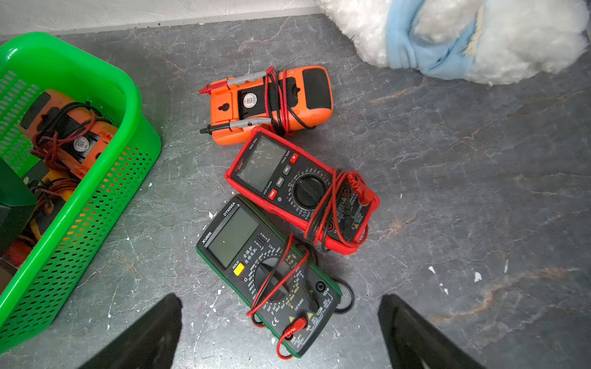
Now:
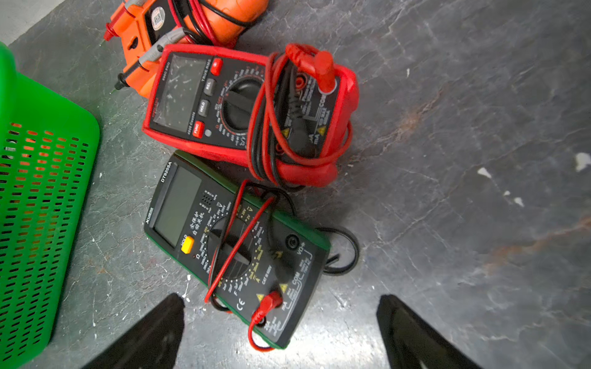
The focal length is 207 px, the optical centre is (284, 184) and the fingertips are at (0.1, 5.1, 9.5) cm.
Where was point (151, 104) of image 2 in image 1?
[236, 161]
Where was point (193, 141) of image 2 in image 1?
[266, 200]
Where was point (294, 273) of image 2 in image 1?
[319, 307]
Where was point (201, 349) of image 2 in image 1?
[218, 353]
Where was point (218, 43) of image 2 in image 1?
[288, 132]
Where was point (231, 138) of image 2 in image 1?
[296, 209]
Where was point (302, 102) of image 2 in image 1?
[347, 204]
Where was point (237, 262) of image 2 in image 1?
[279, 291]
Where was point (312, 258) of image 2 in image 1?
[332, 300]
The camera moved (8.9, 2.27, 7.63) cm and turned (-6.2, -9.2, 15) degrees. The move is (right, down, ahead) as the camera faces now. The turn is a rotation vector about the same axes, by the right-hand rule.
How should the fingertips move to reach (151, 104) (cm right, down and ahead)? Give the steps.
Match in image 1: (236, 161)
Lens distortion: small
Corrected for the turn = (236, 161) rotated by (6.2, 9.2, -15) degrees = (262, 148)
Parallax in x = 262 − 151 = 111 px
Pixels from centre = 262 − 284 = -22 px
Depth = (focal length × move right − pixels from centre × move ahead) ÷ parallax = (207 × 8.9 − (-22) × 7.63) ÷ 111 = (1842.3 − (-167.86)) ÷ 111 = 2010.16 ÷ 111 = 18.1 cm
Right of the camera ≈ -11.7 cm
Down from the camera ≈ -6.6 cm
Offset = (right, down, depth) − fingertips = (-11.7, -6.6, 18.1) − (0.1, 5.1, 9.5) = (-11.8, -11.7, 8.6) cm
Is that point where the fingertips would close? no
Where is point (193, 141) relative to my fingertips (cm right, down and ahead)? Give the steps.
Match in image 1: (266, 200)
Lens distortion: small
Corrected for the turn = (266, 200) rotated by (6.2, 9.2, -15) degrees = (301, 178)
Parallax in x = 301 − 193 = 108 px
Pixels from centre = 301 − 284 = 17 px
Depth = (focal length × move right − pixels from centre × move ahead) ÷ parallax = (207 × 8.9 − 17 × 7.63) ÷ 108 = (1842.3 − 129.71) ÷ 108 = 1712.59 ÷ 108 = 15.9 cm
Right of the camera ≈ -7.0 cm
Down from the camera ≈ -3.1 cm
Offset = (right, down, depth) − fingertips = (-7.0, -3.1, 15.9) − (0.1, 5.1, 9.5) = (-7.1, -8.2, 6.4) cm
Is that point where the fingertips would close? no
